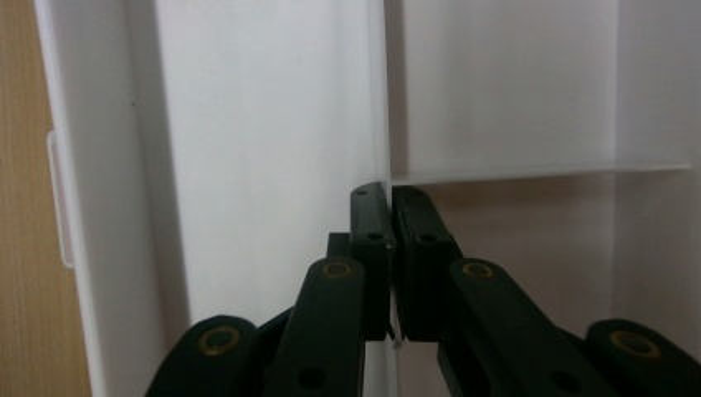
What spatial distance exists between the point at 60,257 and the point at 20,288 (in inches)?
1.24

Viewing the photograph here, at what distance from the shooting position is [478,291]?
68 millimetres

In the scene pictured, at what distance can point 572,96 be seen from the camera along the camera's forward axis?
0.188m

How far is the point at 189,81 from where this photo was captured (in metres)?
0.188

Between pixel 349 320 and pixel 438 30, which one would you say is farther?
pixel 438 30

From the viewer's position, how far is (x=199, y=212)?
194 mm

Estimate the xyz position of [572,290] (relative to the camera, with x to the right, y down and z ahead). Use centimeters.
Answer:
(12.2, 5.0, 19.5)

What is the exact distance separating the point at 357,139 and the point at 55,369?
0.240m

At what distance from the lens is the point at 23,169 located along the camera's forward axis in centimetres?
21.8

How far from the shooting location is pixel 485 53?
0.185 meters

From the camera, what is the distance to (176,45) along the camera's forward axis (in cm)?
18.7

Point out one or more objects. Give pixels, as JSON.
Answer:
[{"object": "panel", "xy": [379, 98]}]

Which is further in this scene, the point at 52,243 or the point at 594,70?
the point at 52,243

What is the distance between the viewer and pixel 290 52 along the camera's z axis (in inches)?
7.28

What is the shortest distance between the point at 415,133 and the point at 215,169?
0.108 metres

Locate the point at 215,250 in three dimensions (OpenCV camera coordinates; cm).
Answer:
(-7.3, 2.9, 19.6)

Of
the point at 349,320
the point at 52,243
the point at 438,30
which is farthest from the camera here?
the point at 52,243

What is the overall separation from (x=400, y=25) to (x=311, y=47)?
0.047 metres
